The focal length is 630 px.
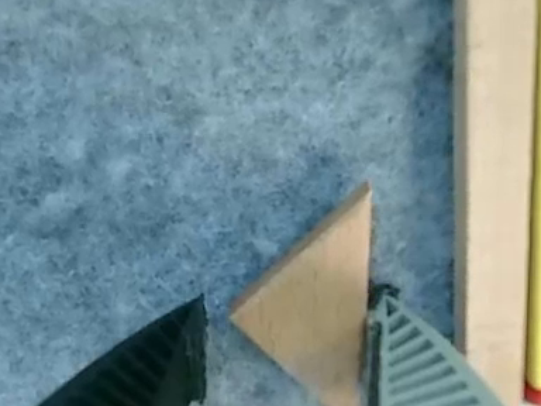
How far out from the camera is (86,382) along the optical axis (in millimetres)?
99

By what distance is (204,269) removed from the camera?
0.119 meters

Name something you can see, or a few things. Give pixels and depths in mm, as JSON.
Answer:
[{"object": "plain wood-coloured triangle", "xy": [313, 305], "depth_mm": 114}]

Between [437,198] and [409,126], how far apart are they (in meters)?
0.014

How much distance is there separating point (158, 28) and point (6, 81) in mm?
29

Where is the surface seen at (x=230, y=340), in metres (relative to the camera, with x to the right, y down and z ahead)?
(-0.008, 0.027, 0.123)

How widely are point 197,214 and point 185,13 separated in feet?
0.115

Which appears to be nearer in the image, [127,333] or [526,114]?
[526,114]

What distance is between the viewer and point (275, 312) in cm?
11.4

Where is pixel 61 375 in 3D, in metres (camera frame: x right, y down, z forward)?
(-0.043, 0.035, 0.126)

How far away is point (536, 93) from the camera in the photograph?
10.0cm

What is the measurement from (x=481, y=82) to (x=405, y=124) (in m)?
0.016

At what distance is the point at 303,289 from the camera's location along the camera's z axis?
0.371 feet

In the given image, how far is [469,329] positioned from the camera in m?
0.111

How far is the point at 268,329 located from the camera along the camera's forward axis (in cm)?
11.5

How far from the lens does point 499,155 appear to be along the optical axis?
0.333 ft

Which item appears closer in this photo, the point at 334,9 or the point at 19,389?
the point at 334,9
